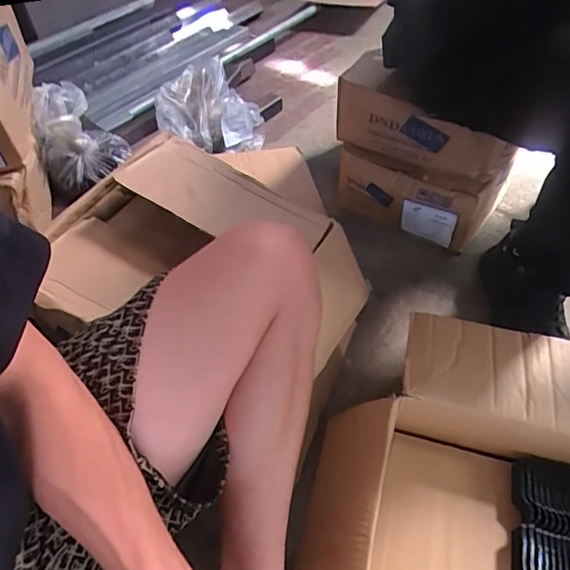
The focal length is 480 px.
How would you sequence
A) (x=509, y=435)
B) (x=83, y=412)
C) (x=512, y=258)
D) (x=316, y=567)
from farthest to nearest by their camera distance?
(x=512, y=258) → (x=509, y=435) → (x=316, y=567) → (x=83, y=412)

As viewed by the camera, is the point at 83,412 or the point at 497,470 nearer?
the point at 83,412

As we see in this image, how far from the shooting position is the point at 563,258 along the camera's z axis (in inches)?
27.92

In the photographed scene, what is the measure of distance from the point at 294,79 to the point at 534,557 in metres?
1.189

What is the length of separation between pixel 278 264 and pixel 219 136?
0.707 m

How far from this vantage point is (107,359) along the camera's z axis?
0.437 metres

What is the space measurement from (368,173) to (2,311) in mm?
721

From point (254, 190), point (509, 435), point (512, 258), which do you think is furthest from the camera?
point (512, 258)

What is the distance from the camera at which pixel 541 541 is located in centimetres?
55.1

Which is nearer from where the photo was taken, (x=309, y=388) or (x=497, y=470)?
(x=309, y=388)

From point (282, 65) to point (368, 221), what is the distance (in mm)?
628

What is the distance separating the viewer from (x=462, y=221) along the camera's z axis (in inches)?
34.69

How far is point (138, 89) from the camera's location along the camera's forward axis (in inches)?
45.13

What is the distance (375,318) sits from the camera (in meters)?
0.832

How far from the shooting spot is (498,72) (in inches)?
27.55

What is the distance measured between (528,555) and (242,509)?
0.339 metres

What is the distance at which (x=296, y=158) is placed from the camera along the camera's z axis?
1.039m

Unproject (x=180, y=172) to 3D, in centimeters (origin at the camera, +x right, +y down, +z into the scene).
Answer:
(-14.3, -15.4, 65.1)

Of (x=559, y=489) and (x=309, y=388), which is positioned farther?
(x=559, y=489)

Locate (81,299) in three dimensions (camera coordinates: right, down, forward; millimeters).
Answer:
(-243, 17, 571)

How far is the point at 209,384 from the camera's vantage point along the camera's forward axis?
0.443m

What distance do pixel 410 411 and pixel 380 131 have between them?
0.515m

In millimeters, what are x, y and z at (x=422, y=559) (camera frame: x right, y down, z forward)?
(160, 320, 557)
